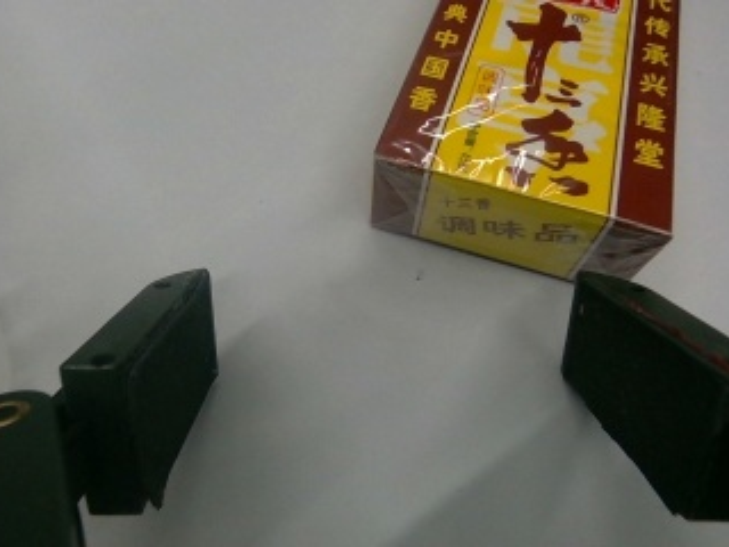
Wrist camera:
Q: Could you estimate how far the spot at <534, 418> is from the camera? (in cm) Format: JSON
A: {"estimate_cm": 10}
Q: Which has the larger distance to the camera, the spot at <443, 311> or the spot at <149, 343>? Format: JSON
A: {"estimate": "spot at <443, 311>"}
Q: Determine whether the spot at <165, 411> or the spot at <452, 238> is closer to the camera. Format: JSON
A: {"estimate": "spot at <165, 411>"}
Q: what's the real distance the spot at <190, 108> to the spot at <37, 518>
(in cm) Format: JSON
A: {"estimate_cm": 12}
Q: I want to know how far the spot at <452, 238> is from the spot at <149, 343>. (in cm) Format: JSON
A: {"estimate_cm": 7}
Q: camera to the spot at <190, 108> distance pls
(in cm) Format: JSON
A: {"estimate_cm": 14}
